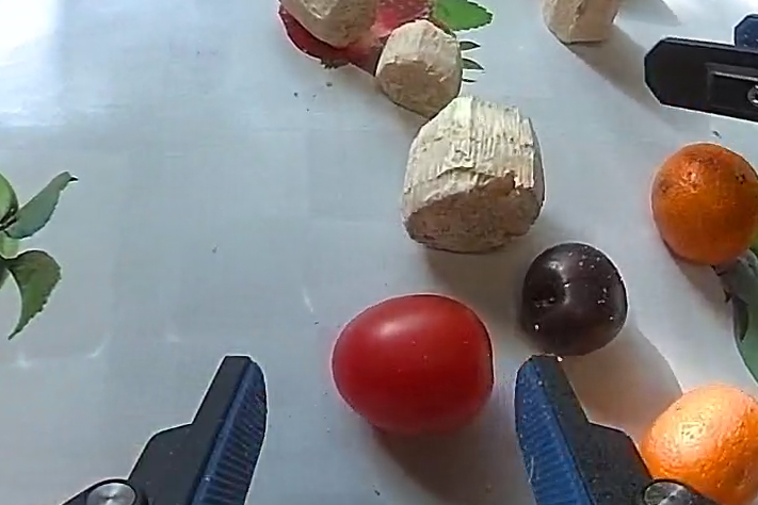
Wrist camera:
left or right: which way does the dark plum go to reach the red tomato located at (410, 363)?
Answer:
Left.
I'm curious, is the red tomato located at (410, 363) wider than 60 mm?
Answer:
No.
